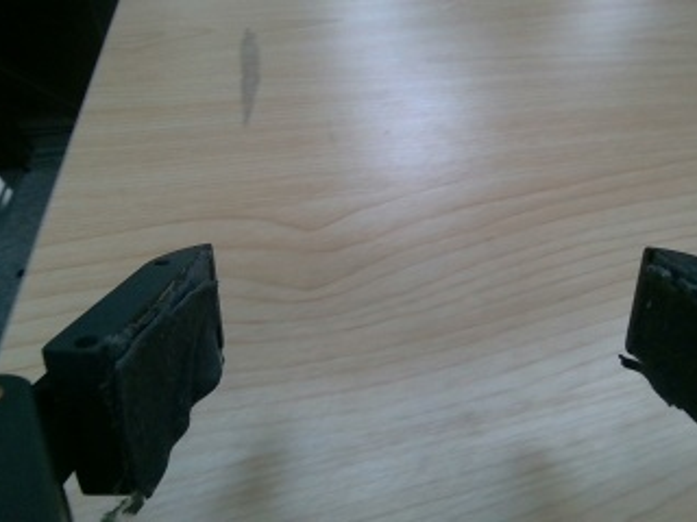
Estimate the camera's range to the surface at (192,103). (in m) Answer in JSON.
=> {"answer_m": 0.215}
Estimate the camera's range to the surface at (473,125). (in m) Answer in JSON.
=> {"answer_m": 0.199}
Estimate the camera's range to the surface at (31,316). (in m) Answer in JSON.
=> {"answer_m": 0.145}
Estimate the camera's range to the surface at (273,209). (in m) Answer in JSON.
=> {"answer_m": 0.170}
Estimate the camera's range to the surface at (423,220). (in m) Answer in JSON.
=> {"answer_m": 0.164}
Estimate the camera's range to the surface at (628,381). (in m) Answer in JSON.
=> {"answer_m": 0.123}
